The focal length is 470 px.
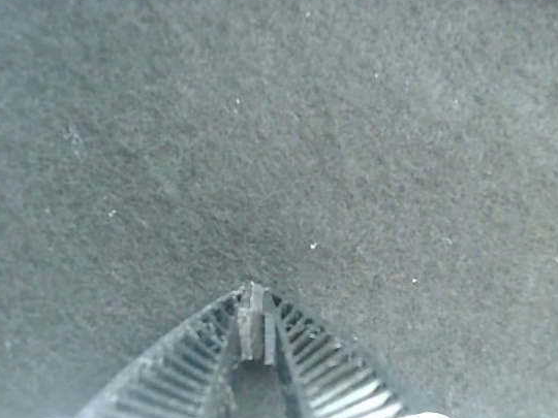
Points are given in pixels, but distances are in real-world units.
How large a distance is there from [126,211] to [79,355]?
0.041 m

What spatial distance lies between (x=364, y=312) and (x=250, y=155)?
0.052 meters

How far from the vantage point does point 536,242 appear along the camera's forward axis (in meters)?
0.126

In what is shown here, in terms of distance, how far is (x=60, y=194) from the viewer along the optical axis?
0.125 m

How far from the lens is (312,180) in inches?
4.94

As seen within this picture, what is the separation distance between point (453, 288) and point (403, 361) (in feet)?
0.078

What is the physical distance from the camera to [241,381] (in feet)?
0.413

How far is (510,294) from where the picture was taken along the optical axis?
0.126m

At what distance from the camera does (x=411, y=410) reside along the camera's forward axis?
0.293 ft

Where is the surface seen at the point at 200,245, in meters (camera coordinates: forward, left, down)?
(0.125, 0.021, 0.010)

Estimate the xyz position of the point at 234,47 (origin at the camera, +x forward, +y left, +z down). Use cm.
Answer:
(12.7, 1.2, -4.3)

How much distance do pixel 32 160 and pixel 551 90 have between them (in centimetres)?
14.0

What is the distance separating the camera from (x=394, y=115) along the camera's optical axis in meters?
0.126

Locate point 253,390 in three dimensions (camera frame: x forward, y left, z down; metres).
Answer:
(0.126, 0.007, 0.049)

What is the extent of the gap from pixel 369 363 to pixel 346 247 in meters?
0.034

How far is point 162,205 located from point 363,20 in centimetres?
7.3

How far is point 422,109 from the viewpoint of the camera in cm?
12.7

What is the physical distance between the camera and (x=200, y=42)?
127 mm
